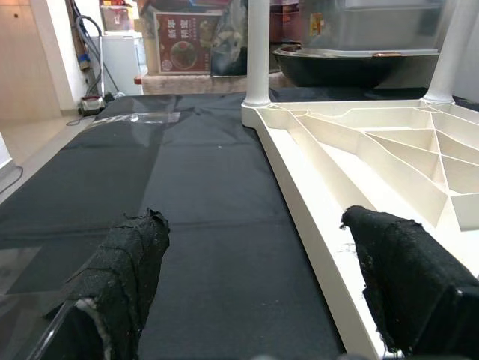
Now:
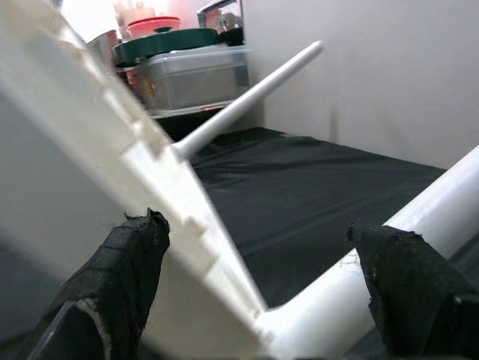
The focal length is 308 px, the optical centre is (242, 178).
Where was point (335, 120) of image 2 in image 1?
out of view
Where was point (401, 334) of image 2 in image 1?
on the gripper
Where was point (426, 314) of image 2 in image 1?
on the gripper
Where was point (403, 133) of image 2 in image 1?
out of view
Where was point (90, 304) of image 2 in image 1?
on the gripper
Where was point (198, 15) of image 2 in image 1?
out of view
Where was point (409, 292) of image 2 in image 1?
on the gripper
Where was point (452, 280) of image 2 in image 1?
on the gripper
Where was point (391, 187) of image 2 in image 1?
out of view
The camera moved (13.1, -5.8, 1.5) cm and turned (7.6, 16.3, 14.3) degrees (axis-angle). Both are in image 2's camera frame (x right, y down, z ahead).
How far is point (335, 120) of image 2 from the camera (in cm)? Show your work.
Match in image 1: out of view, so can't triangulate
Depth ≈ 72.2 cm
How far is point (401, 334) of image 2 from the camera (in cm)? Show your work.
Match in image 1: it moves with the camera, so can't triangulate
Depth ≈ 7.5 cm
